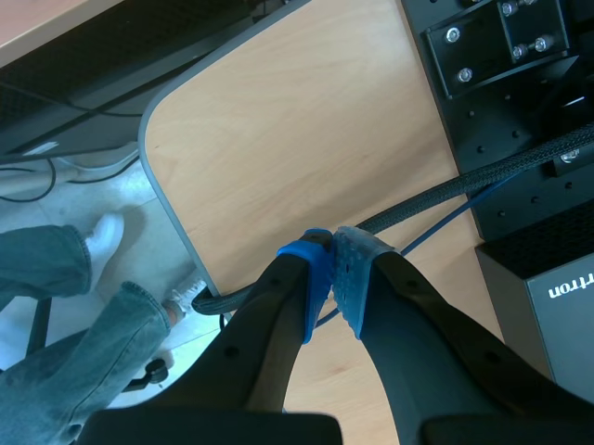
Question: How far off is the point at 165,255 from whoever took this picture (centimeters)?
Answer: 107.1 cm.

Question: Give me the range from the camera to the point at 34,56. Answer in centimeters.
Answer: 39.9 cm from the camera.

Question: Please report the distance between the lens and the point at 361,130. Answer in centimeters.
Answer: The point at 361,130 sits about 29.8 cm away.

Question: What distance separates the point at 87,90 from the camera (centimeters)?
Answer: 44.9 cm or so.

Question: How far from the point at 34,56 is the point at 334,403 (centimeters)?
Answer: It's about 49.6 cm.

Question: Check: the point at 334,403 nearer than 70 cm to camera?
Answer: Yes

